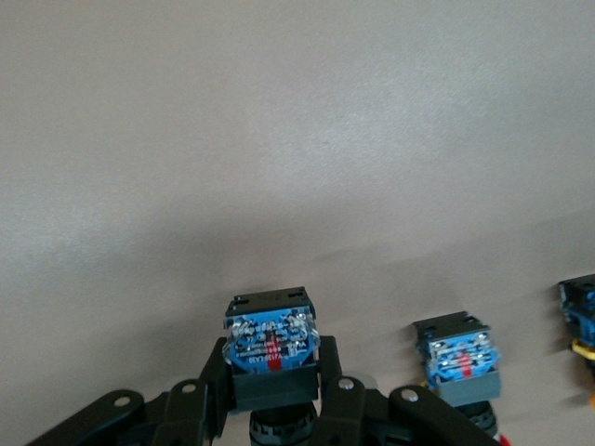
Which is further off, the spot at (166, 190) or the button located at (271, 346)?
the spot at (166, 190)
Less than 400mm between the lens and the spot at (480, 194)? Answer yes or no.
yes
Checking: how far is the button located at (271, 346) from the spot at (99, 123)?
153mm
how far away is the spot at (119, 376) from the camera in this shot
212mm
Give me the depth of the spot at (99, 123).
194mm
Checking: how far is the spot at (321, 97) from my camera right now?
194mm
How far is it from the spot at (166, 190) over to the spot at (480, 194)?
175mm
